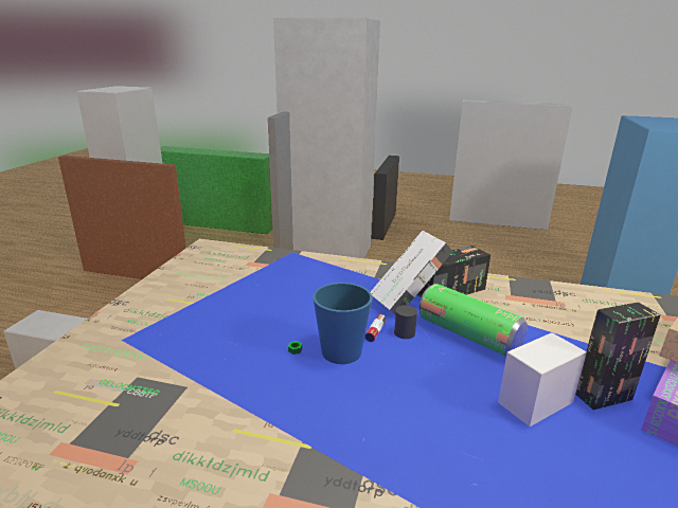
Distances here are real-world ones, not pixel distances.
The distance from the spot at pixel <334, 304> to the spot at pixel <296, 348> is 0.073 metres.
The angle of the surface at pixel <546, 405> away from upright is 0 degrees.
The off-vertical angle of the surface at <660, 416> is 0 degrees.
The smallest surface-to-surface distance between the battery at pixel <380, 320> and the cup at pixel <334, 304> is 0.014 metres.
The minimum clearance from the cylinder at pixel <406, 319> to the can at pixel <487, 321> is 0.016 metres.
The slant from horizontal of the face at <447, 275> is 90 degrees.
